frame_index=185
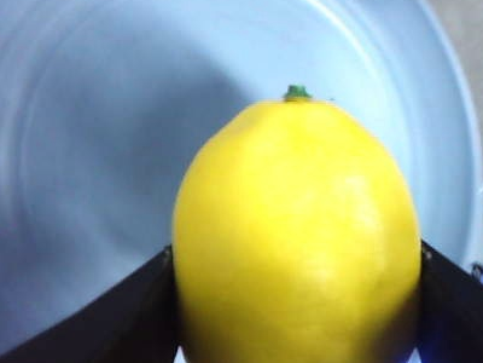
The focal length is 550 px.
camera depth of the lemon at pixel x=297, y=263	0.099 meters
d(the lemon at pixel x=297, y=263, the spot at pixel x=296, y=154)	0.021 meters
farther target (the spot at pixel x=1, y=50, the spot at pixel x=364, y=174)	the spot at pixel x=1, y=50
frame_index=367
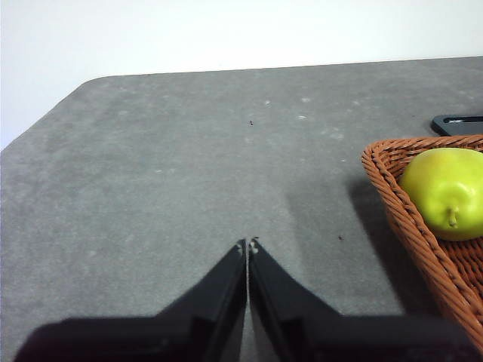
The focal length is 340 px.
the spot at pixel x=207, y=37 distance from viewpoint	0.701 meters
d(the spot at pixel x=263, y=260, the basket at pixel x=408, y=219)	0.149 meters
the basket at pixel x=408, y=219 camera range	0.222 meters
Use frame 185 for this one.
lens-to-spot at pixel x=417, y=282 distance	0.111 meters
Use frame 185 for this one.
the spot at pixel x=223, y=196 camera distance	0.107 meters
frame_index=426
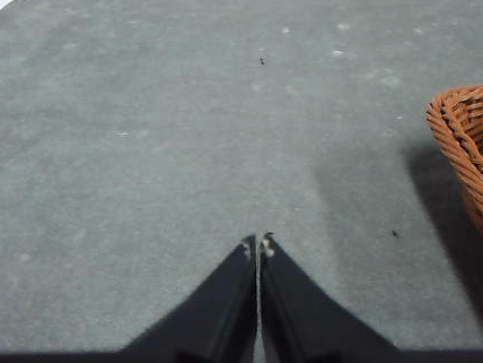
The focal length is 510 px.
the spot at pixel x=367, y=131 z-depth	0.389 meters
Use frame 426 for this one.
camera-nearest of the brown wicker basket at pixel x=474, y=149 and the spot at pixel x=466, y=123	the brown wicker basket at pixel x=474, y=149
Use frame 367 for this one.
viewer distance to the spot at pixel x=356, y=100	0.563 meters
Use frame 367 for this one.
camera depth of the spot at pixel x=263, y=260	0.110 meters
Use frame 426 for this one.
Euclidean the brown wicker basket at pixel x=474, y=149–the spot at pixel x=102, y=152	0.259 meters
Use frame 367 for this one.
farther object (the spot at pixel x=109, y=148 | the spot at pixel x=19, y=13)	the spot at pixel x=19, y=13
